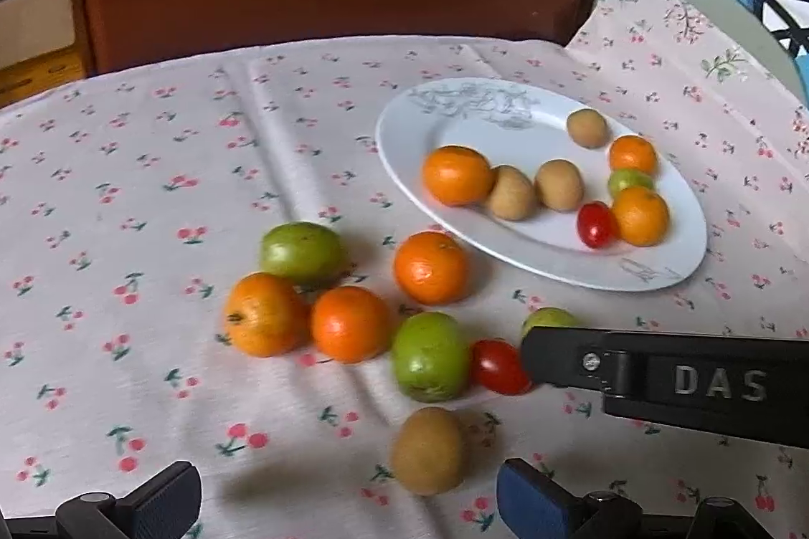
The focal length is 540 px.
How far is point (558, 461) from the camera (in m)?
0.183
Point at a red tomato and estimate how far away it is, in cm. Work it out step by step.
Pixel: (497, 366)
Edges: (502, 340), (502, 394)
Apparent size = 394 - 340 = 54 px
True size ~ 2.0 cm
Distance from the camera = focal length * true size / apparent size = 540 * 2.0 / 54 = 20.0 cm
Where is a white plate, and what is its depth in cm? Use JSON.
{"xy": [666, 273], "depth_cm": 23.4}
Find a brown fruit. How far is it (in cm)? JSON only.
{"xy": [429, 450], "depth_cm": 16.3}
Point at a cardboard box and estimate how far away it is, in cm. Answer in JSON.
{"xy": [13, 36], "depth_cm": 37.0}
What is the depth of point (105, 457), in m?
0.172
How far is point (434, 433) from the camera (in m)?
0.164
